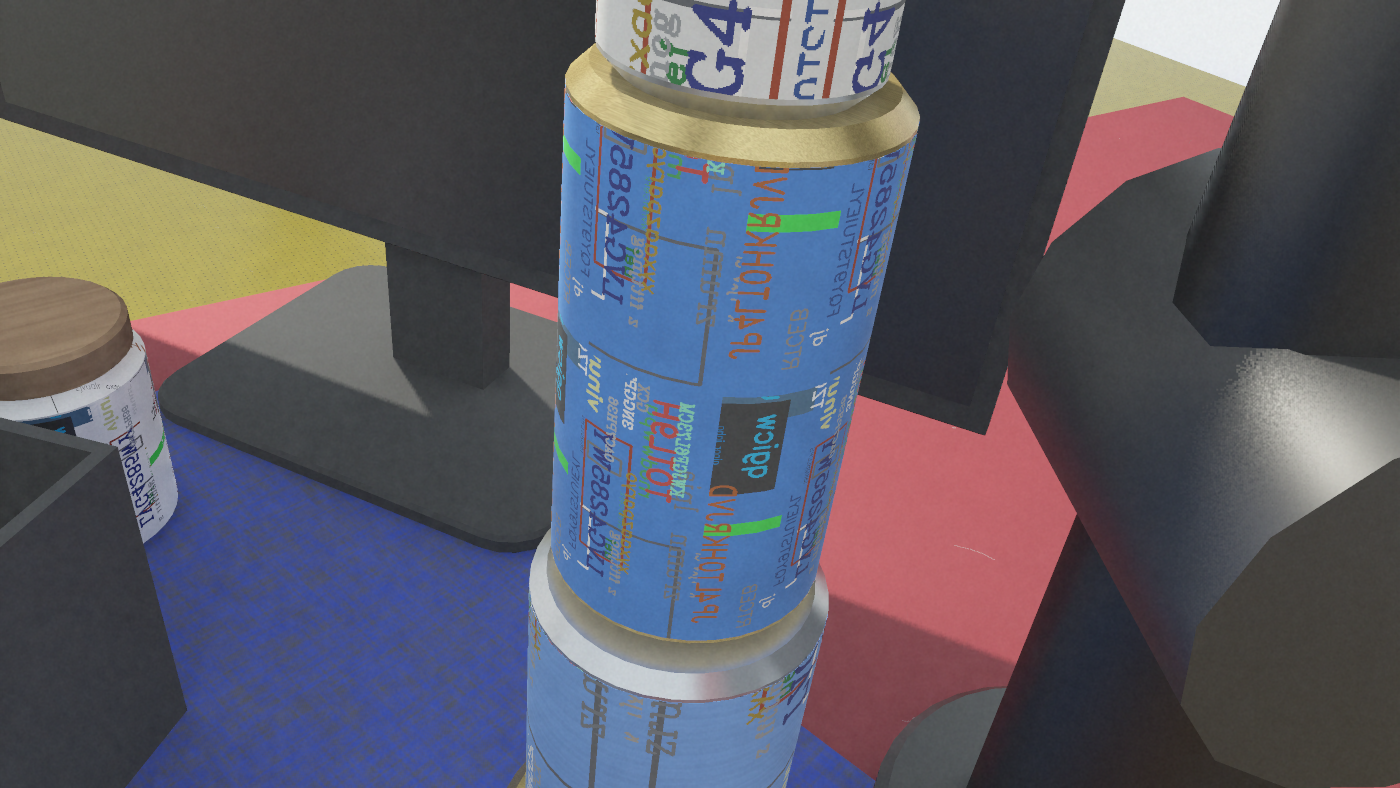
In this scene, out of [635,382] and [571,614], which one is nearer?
[635,382]

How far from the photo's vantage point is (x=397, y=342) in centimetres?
55.2

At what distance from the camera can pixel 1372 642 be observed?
202mm

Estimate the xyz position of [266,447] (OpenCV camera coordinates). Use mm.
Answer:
(-199, 25, 492)

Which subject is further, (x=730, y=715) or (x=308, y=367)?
(x=308, y=367)

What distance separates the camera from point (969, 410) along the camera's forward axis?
0.425 metres

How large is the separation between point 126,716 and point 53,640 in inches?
2.15

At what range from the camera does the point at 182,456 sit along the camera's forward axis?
19.46 inches

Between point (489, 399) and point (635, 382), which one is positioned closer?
point (635, 382)

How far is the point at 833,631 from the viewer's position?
44.8 centimetres

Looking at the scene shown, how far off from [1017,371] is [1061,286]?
0.030m

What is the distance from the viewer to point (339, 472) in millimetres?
481

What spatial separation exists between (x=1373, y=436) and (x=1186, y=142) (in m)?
0.918

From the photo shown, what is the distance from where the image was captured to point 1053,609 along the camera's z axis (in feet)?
0.923

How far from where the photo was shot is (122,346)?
1.327ft

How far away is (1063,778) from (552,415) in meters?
0.316

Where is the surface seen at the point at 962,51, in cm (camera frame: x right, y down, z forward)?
(8.8, -11.5, 35.8)

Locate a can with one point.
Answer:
(711,346)
